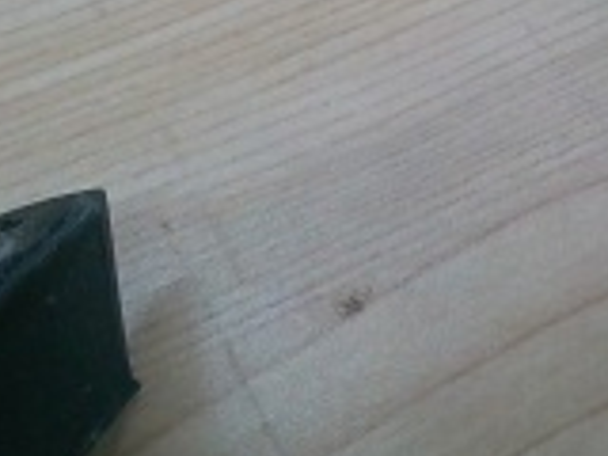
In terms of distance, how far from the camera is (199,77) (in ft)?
0.407

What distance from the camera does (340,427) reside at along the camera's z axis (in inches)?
3.96

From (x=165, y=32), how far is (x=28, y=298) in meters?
0.063

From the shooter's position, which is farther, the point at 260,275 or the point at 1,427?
the point at 260,275

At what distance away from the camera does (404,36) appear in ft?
0.401

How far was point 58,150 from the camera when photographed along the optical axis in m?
0.122

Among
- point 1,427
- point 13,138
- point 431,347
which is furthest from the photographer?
point 13,138

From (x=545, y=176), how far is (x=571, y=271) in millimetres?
14

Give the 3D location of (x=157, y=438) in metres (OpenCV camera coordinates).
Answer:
(-0.017, 0.025, 0.103)

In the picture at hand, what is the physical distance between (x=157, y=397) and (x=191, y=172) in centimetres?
3.1

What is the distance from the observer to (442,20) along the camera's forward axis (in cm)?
12.2

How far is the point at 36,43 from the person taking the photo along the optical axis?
130 mm

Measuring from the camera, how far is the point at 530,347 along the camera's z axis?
101 millimetres

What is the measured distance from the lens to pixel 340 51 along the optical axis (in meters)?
0.123

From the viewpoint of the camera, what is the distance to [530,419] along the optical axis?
97 millimetres

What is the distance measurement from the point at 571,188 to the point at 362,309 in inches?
1.30

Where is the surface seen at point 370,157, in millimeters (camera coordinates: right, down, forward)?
(10, -10, 115)

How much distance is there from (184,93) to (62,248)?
1.90 inches

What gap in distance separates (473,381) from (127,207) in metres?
0.052

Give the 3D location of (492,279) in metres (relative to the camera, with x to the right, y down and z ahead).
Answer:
(0.025, 0.007, 0.105)

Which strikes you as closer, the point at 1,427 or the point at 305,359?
the point at 1,427

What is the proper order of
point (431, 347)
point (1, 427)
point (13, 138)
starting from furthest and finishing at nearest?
point (13, 138), point (431, 347), point (1, 427)
